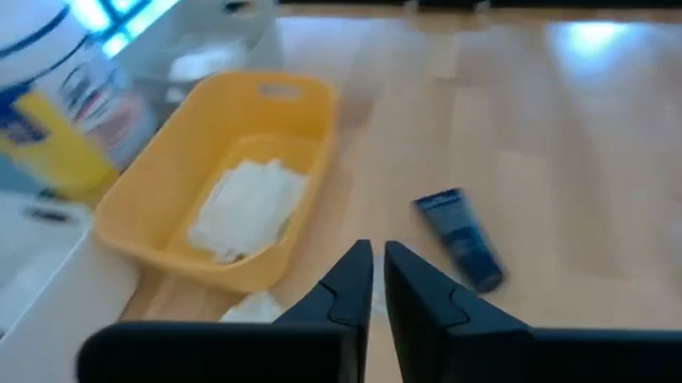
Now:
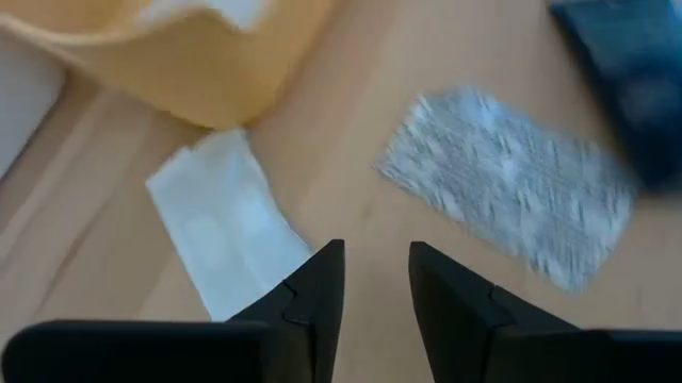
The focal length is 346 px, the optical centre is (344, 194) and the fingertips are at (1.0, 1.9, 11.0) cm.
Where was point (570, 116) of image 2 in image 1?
[434, 256]
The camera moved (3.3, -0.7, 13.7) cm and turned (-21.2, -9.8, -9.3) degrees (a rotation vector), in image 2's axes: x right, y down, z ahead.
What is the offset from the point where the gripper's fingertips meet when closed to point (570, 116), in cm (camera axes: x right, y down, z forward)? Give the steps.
Match in image 1: (434, 256)
Lens distortion: small
With the camera's turn undone = (434, 256) rotated by (21.2, 9.8, 9.3) degrees = (499, 146)
Shift in x = 499 − 570 = -71 px
Pixels from centre = 499 − 344 = 155 px
Depth = (focal length × move right − pixels from centre × move ahead) / shift = (346 × 3.3 − 155 × 13.7) / (-71) = (1141.8 − 2123.5) / (-71) = -981.7 / (-71) = 13.8 cm
Right of the camera ≈ 9.2 cm
Down from the camera ≈ -3.2 cm
Offset = (right, down, depth) − fingertips = (9.2, -3.2, 13.8) − (1.0, 1.9, 11.0) = (8.2, -5.1, 2.8) cm
Would the fingertips close on that exact spot? no
